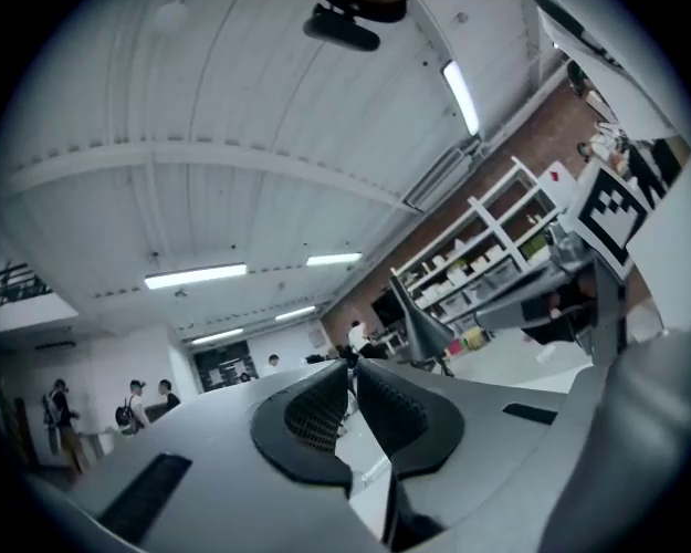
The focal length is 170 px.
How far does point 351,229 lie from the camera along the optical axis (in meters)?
3.103

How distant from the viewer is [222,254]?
198.3 centimetres

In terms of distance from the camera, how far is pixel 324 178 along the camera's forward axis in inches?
72.13

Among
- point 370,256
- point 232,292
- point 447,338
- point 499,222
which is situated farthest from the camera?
point 370,256

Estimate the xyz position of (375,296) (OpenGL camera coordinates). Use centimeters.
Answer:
(84.5, -58.1, -466.2)

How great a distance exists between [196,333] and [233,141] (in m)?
4.041

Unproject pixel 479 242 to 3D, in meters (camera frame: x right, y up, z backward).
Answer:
(2.241, 0.574, -2.337)

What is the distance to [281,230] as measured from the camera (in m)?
2.252

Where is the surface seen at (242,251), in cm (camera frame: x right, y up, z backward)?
(-145.4, 35.5, -214.8)

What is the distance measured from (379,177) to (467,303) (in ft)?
8.299

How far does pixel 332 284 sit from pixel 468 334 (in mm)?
3568

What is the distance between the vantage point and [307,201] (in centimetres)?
208.4

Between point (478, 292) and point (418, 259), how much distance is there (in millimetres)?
1326

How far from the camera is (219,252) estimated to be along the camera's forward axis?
1924 mm

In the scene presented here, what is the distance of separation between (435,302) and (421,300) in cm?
26.0

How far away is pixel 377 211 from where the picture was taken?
3.037 meters

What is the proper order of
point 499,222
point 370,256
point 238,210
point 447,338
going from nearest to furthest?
point 447,338, point 238,210, point 499,222, point 370,256

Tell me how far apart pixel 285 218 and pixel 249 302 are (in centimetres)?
216.1

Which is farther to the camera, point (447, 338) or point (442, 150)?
point (442, 150)

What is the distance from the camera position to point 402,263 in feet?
13.071

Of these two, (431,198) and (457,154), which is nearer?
(457,154)

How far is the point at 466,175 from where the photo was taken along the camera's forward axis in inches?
104.33
